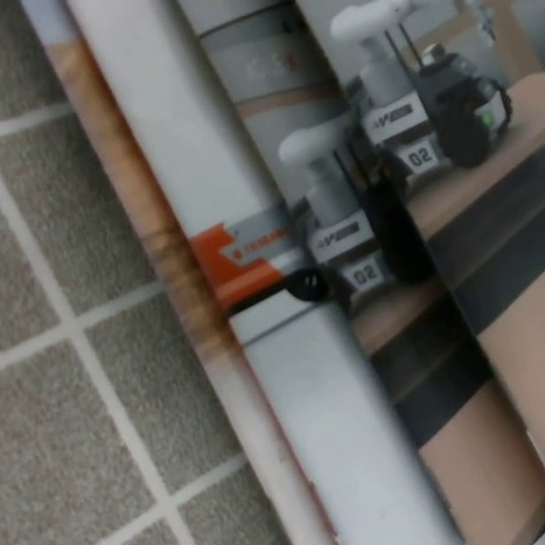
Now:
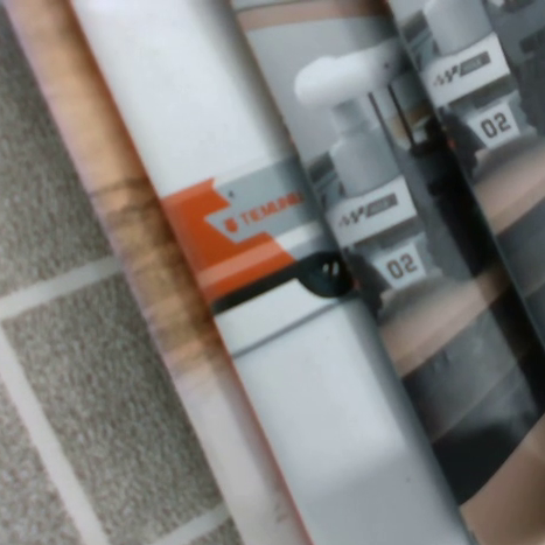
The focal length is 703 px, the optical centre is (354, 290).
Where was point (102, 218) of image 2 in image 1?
[149, 255]
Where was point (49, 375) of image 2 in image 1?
[118, 366]
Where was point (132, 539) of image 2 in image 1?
[179, 479]
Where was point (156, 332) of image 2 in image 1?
[189, 331]
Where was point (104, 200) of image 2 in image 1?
[150, 242]
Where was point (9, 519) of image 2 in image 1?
[95, 465]
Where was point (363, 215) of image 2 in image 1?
[334, 239]
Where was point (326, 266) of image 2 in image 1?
[307, 279]
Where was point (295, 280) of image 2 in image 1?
[285, 290]
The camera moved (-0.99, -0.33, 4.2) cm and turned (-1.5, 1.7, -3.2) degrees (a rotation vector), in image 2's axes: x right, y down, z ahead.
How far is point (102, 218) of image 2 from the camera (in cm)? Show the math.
In image 1: (149, 255)
Lens distortion: small
Corrected for the turn = (149, 255) rotated by (1.5, -1.7, 3.2) degrees = (129, 224)
Parallax in x = 129 - 102 = 27 px
Pixels from centre = 129 - 354 = -225 px
Depth = (focal length * move right - pixels from centre * move ahead) / parallax = (703 * (-0.99) - (-225) * 4.2) / 27 = (-695.97 - (-945)) / 27 = 249.03 / 27 = 9.2 cm
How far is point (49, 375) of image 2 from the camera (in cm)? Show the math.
In image 1: (118, 366)
Lens distortion: small
Corrected for the turn = (118, 366) rotated by (1.5, -1.7, 3.2) degrees = (92, 334)
Parallax in x = 92 - 49 = 43 px
Pixels from centre = 92 - 354 = -262 px
Depth = (focal length * move right - pixels from centre * move ahead) / parallax = (703 * (-0.99) - (-262) * 4.2) / 43 = (-695.97 - (-1100.4)) / 43 = 404.43 / 43 = 9.4 cm
